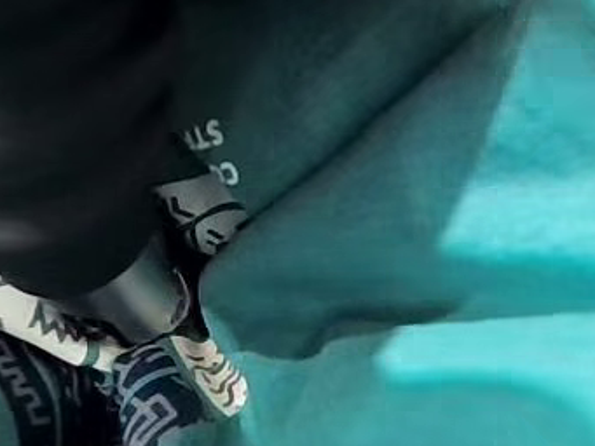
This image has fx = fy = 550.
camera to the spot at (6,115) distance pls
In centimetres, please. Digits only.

7.2

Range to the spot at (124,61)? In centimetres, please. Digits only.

7.3

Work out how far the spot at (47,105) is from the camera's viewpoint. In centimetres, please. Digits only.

7.1

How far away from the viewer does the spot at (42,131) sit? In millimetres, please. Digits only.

75

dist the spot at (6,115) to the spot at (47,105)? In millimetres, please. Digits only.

6

